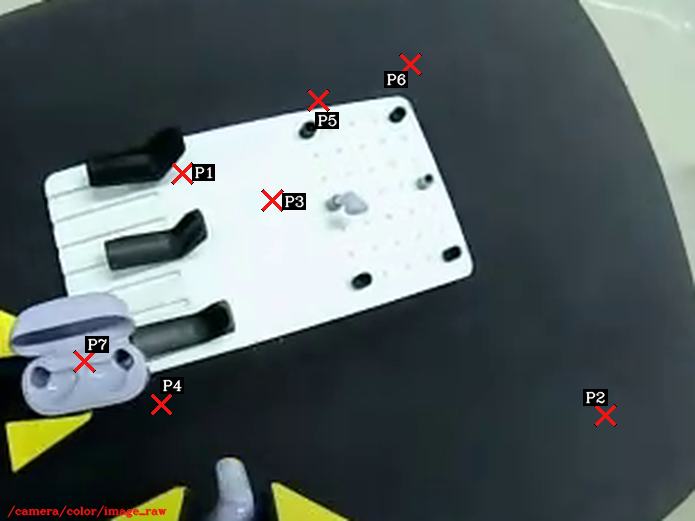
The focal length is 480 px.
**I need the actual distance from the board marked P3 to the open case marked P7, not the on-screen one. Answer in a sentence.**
The segment joining the board marked P3 and the open case marked P7 has a length of 207 mm.

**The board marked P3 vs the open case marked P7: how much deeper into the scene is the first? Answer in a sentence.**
How much farther the board marked P3 is than the open case marked P7 from the camera: 186 mm.

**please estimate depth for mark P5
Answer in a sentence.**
The depth of mark P5 is 378 mm.

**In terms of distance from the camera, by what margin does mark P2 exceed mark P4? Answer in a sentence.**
Relative to the camera, mark P2 is deeper than mark P4 by 120 mm.

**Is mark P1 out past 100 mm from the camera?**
yep

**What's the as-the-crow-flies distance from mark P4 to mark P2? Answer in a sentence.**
Measured point to point, mark P4 and mark P2 are 407 mm apart.

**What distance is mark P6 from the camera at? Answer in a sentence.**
The estimated depth of mark P6 from the camera is 418 mm.

